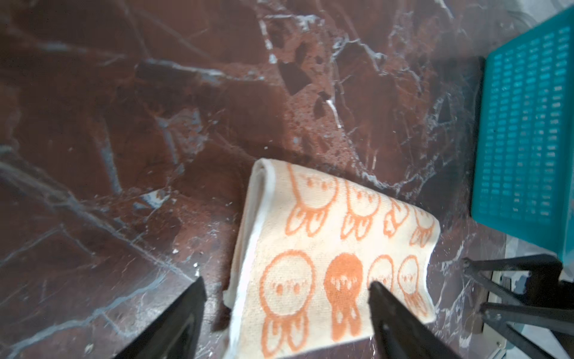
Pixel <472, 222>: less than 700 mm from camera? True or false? True
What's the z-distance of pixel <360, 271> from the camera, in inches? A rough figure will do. Its depth is about 8 in.
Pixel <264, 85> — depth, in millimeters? Approximately 149 mm.
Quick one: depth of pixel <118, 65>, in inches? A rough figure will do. Somewhere near 4 in.
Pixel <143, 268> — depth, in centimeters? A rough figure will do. 12 cm, roughly.
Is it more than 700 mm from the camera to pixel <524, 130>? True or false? False
